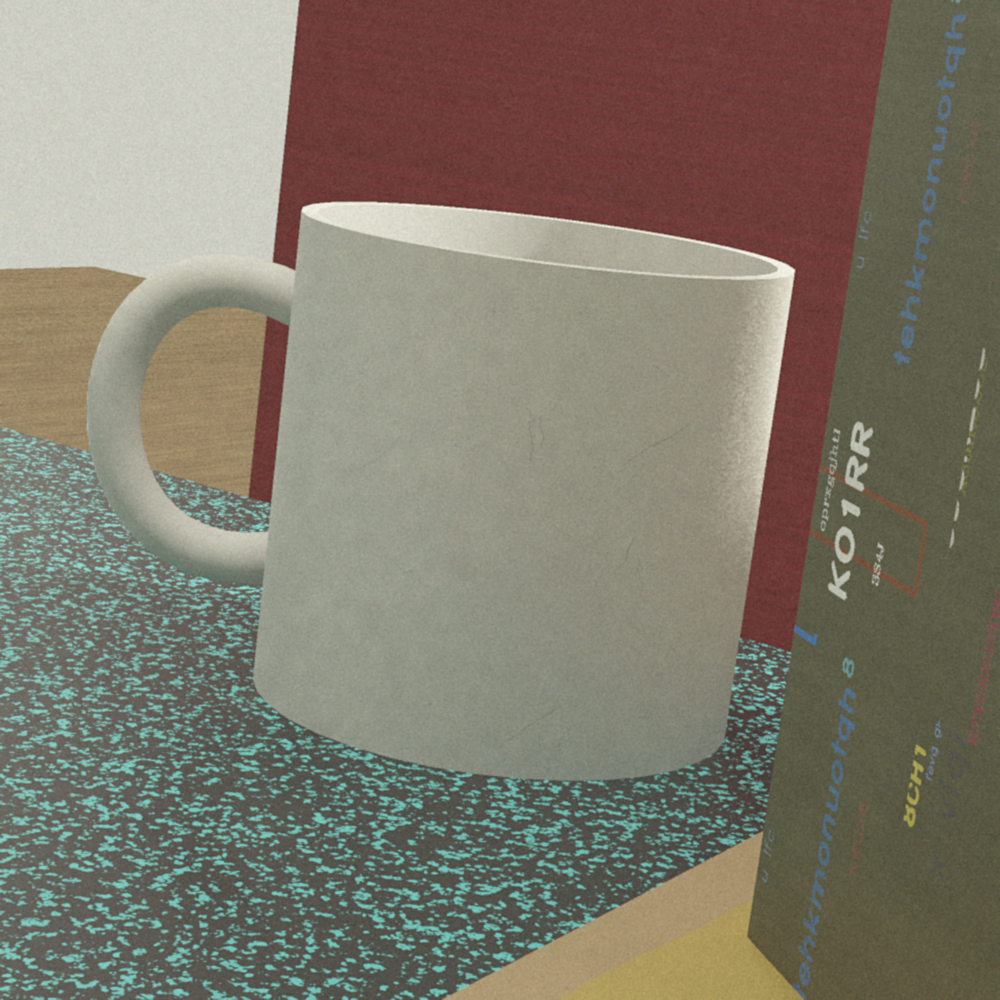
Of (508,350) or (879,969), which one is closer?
(879,969)

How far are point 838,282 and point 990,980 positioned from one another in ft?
1.77

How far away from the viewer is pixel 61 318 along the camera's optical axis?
5.43 m

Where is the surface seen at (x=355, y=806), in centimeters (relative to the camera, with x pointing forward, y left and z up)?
(36.6, 2.3, -5.0)

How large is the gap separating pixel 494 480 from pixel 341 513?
0.098 ft

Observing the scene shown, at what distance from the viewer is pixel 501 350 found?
37.4 cm

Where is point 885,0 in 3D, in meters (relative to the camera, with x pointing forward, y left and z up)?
(0.759, -0.129, 0.168)

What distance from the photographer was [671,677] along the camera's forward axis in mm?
397

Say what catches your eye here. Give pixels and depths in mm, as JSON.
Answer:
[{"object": "mug", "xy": [484, 481], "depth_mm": 379}]

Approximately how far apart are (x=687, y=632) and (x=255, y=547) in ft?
0.28

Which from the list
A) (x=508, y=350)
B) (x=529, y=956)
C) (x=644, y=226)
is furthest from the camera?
(x=644, y=226)

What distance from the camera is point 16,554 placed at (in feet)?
1.62

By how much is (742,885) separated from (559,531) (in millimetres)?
70

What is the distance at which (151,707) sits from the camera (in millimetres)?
403

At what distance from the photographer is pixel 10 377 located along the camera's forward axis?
4590 mm

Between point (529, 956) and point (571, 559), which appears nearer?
point (529, 956)

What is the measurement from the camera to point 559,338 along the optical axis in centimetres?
37.4

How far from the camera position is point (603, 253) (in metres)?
0.46
